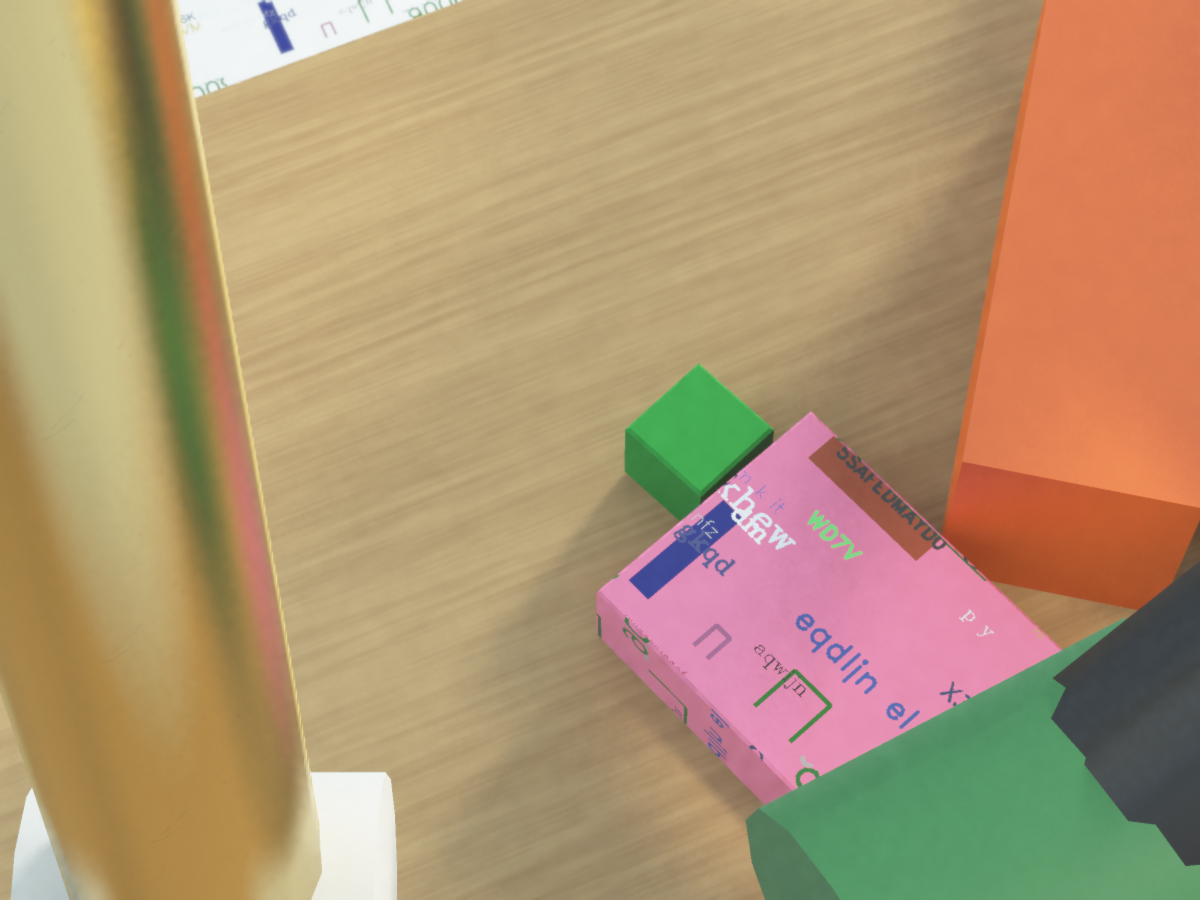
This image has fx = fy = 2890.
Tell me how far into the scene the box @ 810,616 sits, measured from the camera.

691 mm

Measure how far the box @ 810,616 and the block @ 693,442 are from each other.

54 mm

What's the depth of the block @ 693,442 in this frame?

713 mm

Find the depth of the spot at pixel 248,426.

422 mm

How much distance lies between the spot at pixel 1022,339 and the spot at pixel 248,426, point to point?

302 mm

